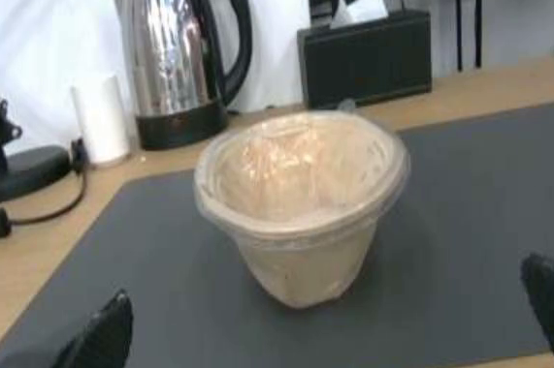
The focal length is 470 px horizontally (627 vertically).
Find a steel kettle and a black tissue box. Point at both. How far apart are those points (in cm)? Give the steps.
Steel kettle: at (183, 88), depth ≈ 71.3 cm
Black tissue box: at (368, 62), depth ≈ 72.4 cm
Gap in the image plane ≈ 28.5 cm
Depth gap = 72.4 − 71.3 = 1.1 cm
Total distance = √(gap in the image plane² + depth gap²) = √(28.5² + 1.1²) = 28.5 cm
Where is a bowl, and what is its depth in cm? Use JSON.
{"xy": [300, 188], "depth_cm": 40.4}
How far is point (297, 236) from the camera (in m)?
0.249
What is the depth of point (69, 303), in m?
0.370
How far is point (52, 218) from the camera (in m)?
0.551
